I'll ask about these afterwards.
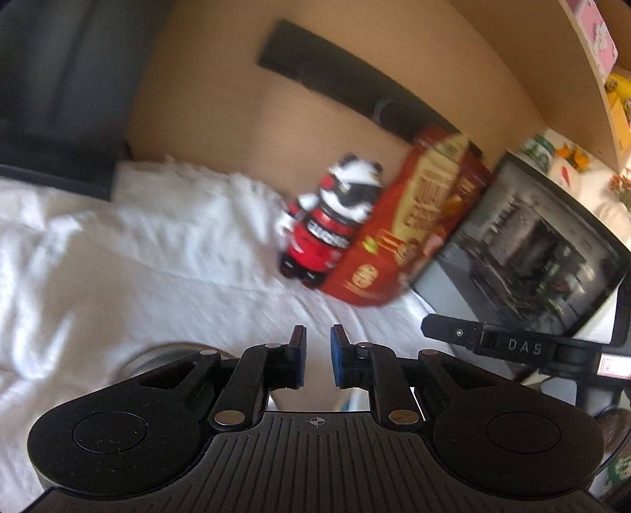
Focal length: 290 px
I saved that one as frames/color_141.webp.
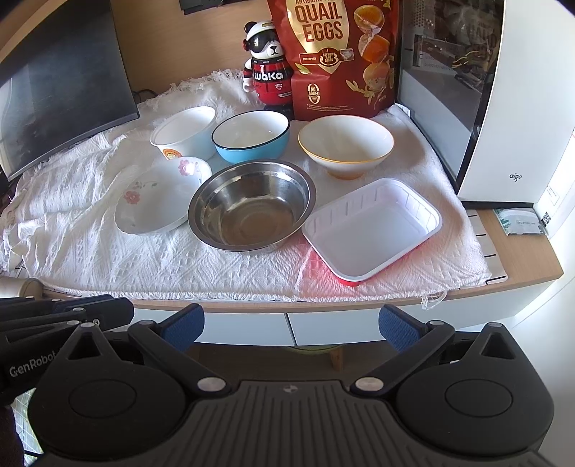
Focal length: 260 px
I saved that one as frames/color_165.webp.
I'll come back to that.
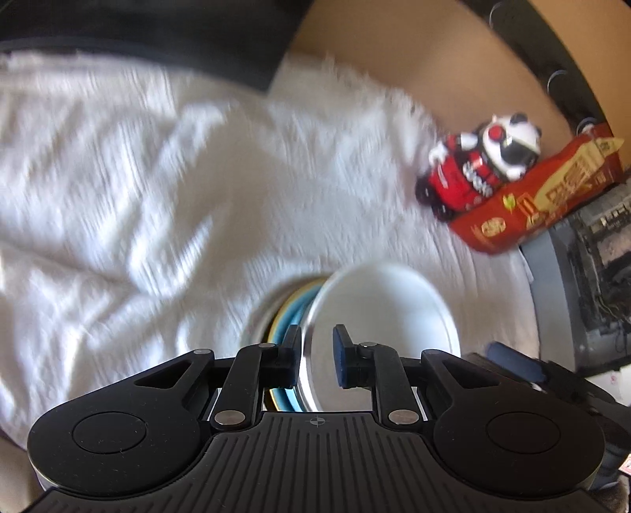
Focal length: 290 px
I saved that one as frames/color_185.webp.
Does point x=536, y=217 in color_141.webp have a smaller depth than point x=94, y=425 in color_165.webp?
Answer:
No
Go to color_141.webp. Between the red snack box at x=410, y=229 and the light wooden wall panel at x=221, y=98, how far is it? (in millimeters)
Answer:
372
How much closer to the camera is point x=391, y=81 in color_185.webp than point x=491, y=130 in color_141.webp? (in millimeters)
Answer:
143
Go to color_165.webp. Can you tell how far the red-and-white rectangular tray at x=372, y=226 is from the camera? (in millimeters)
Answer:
363
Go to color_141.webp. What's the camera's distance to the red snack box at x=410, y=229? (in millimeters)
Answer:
464
